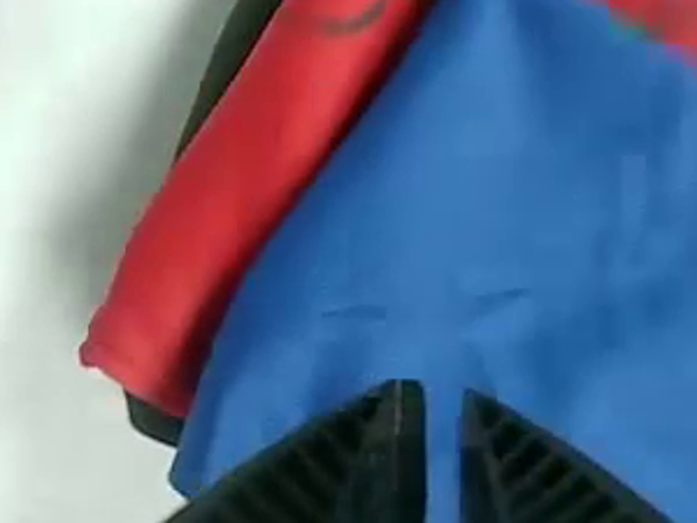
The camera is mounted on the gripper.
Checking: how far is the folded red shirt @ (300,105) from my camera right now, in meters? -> About 0.217 m
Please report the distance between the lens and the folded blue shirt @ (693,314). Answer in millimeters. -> About 218 mm
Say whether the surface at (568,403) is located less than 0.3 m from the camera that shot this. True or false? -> True
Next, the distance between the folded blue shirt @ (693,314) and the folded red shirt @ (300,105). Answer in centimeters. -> About 9.4 cm
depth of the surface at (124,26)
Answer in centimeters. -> About 26.4 cm
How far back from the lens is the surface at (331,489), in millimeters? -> About 112 mm
